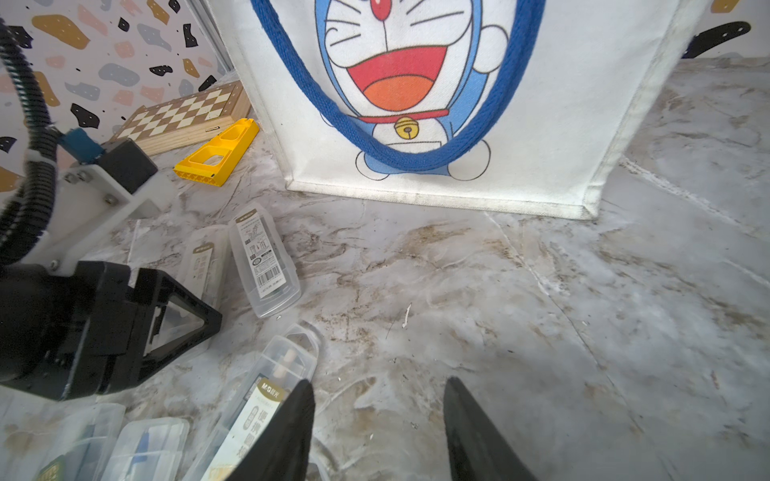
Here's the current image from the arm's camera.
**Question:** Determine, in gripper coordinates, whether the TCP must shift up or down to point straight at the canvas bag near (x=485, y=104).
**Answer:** Move up.

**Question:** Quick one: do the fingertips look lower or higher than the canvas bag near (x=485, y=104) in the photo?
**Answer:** In the photo, the fingertips appear lower than the canvas bag near (x=485, y=104).

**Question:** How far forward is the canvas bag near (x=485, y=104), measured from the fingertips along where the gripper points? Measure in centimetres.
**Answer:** 11.0 cm more.

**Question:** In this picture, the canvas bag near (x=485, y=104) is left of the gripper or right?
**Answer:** That's right.

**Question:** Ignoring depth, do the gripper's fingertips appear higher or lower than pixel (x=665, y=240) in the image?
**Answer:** The gripper's fingertips are lower in the image.

